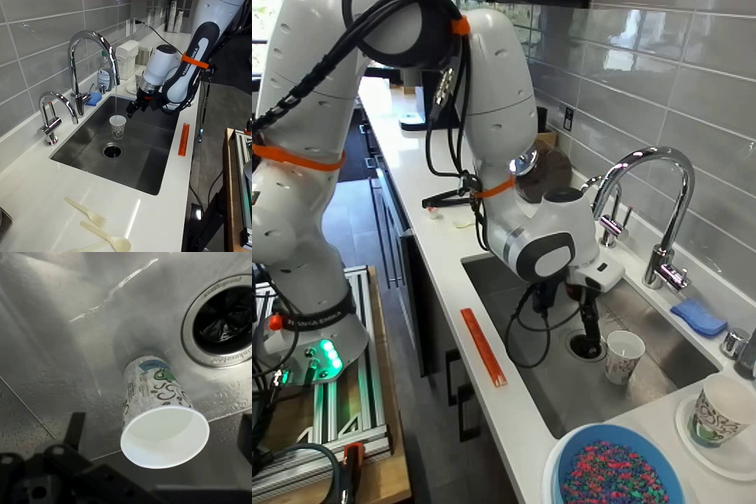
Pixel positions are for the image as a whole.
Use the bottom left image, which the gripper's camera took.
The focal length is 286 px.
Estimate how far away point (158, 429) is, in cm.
29.4
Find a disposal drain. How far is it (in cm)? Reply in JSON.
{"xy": [231, 322], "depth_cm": 33.9}
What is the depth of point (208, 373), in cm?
37.0
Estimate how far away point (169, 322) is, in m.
0.324
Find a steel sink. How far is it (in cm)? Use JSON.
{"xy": [43, 380], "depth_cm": 36.4}
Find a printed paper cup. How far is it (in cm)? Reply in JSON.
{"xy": [163, 417], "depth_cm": 27.9}
